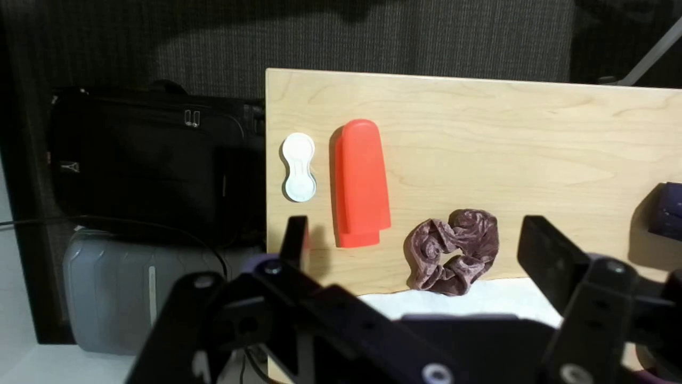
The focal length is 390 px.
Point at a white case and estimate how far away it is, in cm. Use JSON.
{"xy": [299, 166], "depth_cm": 37.8}
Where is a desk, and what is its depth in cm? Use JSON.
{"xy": [506, 139], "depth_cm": 39.5}
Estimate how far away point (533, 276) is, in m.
0.151
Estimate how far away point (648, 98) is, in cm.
39.3
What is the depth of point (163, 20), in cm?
107.5
